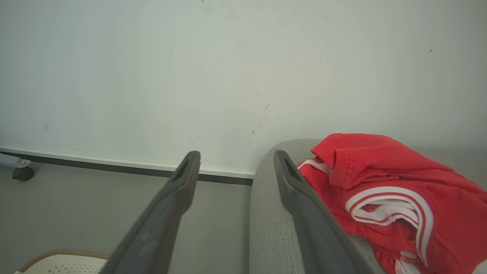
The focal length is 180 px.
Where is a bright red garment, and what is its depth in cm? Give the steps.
Location: (401, 202)
Edge pixels: (375, 250), (422, 155)
Size in the image = sqrt((422 - 375)**2 + (250 - 155)**2) = 106 px
Real size ~ 12.8 cm
Depth = focal length * real size / size in the image = 180 * 12.8 / 106 = 21.7 cm
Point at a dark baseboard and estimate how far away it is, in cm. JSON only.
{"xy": [134, 170], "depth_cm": 73.3}
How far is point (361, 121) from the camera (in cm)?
53.3
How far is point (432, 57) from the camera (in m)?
0.41
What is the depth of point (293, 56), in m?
0.45
